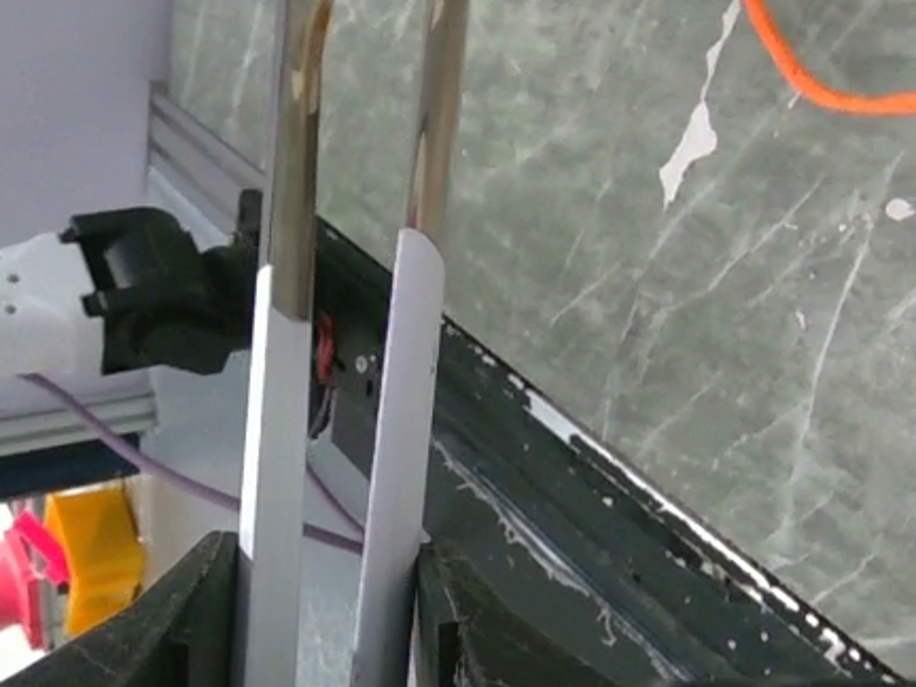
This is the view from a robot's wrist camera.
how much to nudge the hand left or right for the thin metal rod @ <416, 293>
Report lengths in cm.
1.3 centimeters to the right.
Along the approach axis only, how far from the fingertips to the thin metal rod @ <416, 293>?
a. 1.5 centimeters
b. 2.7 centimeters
b
